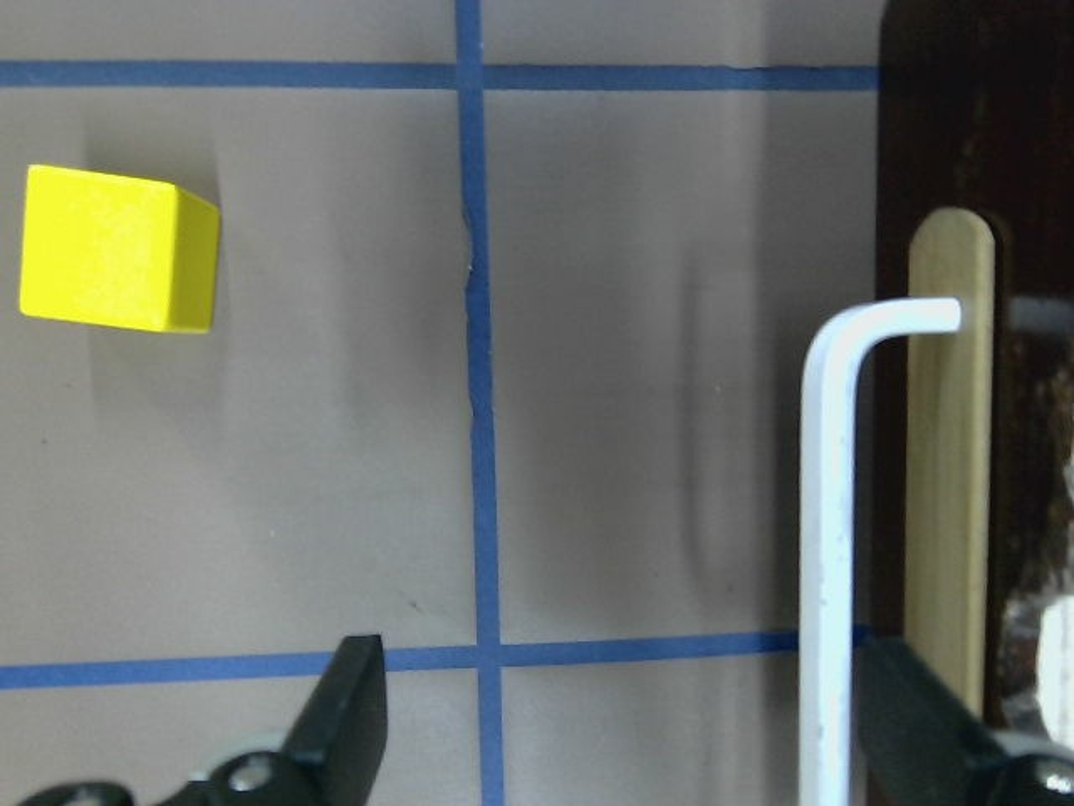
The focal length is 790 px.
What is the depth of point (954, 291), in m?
0.23
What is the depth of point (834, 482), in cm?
21.8
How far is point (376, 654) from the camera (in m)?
0.14
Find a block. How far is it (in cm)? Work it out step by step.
Location: (118, 252)
Edges: (109, 326), (128, 177)
Size in pixels = √((128 - 109)² + (326 - 177)²) = 150 px
Actual size ≈ 5.0 cm
Depth = focal length × actual size / size in pixels = 790 × 5.0 / 150 = 26.3 cm
